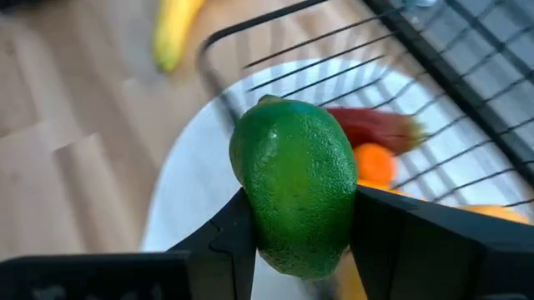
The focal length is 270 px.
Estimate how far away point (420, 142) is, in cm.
26.5
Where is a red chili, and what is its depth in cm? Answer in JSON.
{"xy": [371, 125], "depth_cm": 25.8}
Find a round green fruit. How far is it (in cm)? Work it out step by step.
Location: (296, 187)
Opposite edges: (249, 201), (355, 167)
Size in the image = √((355 − 249)² + (201 − 167)²) = 111 px
Real size ≈ 3.8 cm
Depth = focal length × real size ÷ size in the image = 270 × 3.8 ÷ 111 = 9.2 cm
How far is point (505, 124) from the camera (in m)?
0.294
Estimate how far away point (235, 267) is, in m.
0.062
